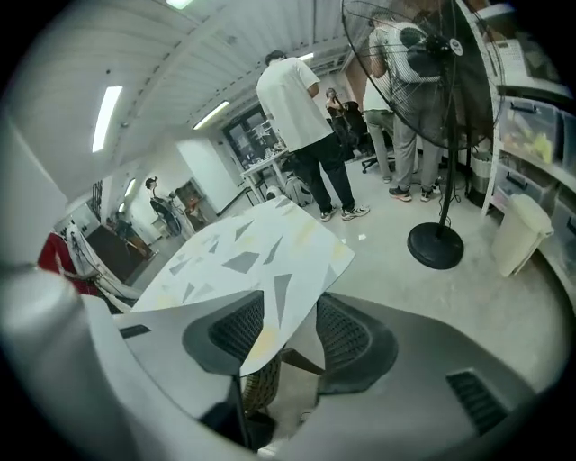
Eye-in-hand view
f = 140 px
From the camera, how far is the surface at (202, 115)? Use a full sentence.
Along the camera's viewing axis, the surface at (202, 115) is 301.0 cm out.
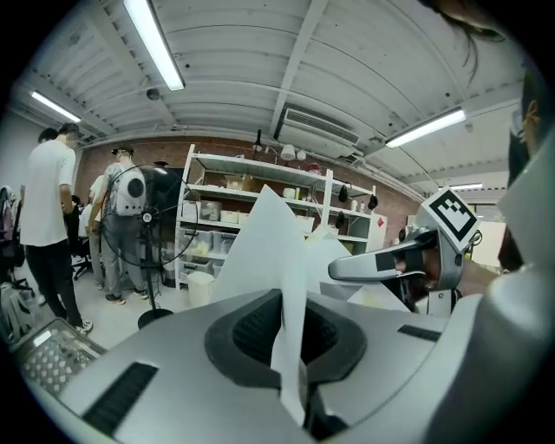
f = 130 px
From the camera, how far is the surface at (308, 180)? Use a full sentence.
Along the camera's viewing axis, the surface at (308, 180) is 221.8 cm out.
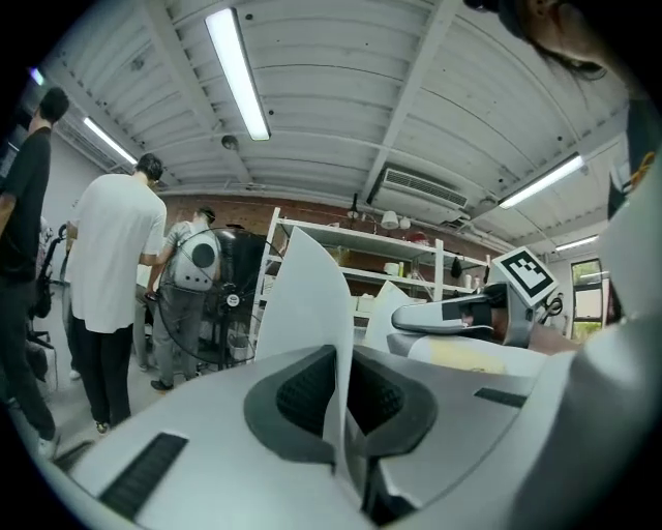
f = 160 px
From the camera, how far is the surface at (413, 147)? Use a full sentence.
Along the camera's viewing axis, the surface at (413, 147) is 156.6 cm out.
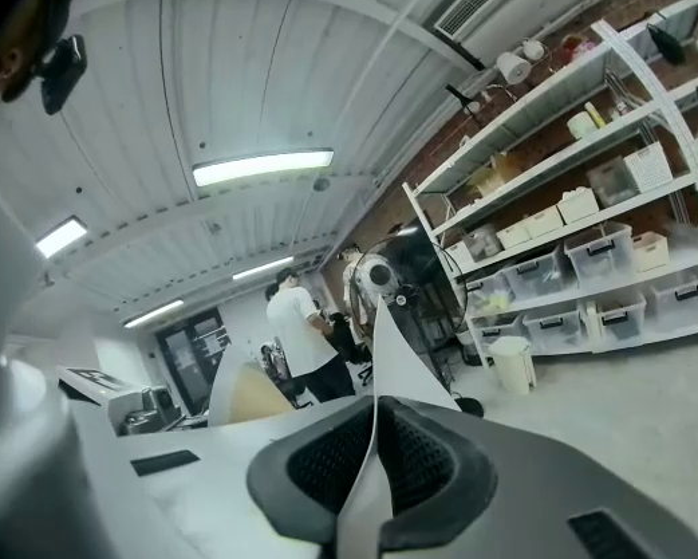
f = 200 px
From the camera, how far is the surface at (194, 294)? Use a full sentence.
Along the camera's viewing axis, the surface at (194, 294) is 426.8 cm out.
